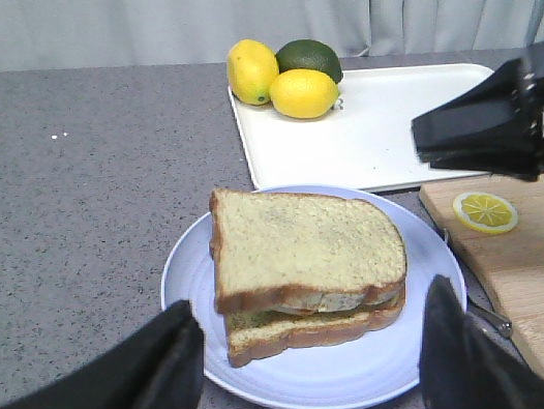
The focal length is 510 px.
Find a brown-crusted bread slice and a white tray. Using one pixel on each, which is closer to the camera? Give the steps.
Brown-crusted bread slice: at (293, 253), depth ~ 35.2 cm
White tray: at (359, 147), depth ~ 57.4 cm
Compare the depths: 35.2 < 57.4
Closer to the camera: brown-crusted bread slice
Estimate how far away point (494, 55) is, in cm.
81.1
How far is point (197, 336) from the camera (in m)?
0.11
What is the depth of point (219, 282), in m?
0.32
